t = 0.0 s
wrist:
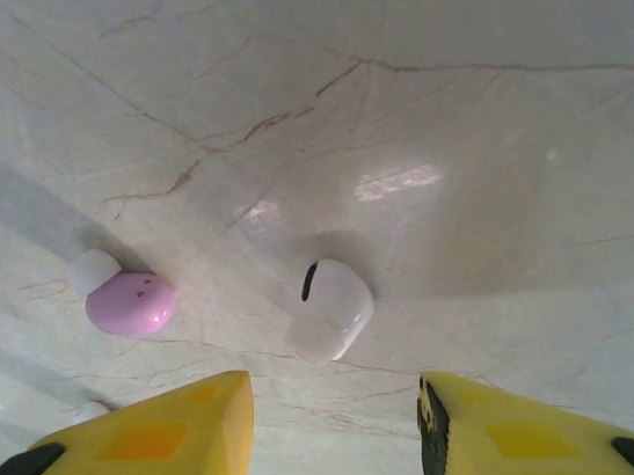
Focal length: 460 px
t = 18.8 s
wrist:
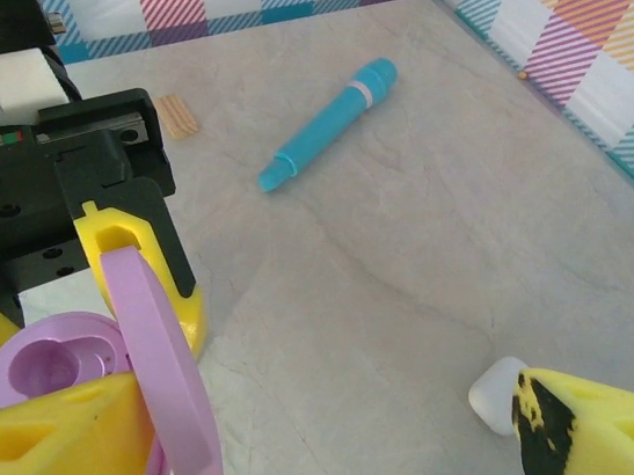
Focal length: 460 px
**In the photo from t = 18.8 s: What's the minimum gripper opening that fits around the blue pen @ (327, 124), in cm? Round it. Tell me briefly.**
The blue pen @ (327, 124): about 3 cm.

